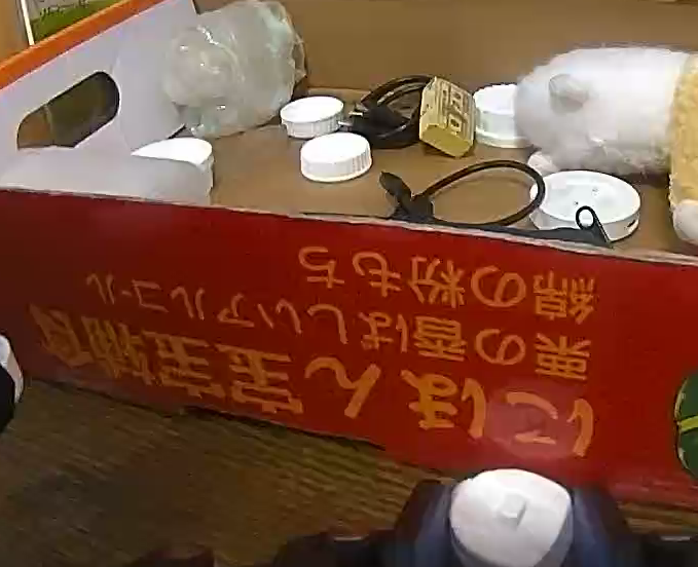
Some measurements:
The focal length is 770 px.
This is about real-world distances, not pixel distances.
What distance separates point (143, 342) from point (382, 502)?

They're about 7.0 centimeters apart.

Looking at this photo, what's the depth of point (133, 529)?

The depth is 17.3 centimeters.

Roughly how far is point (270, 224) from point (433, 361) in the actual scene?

roughly 4.2 centimeters

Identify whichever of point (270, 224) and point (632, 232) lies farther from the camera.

My answer is point (632, 232).

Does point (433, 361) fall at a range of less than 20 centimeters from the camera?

Yes

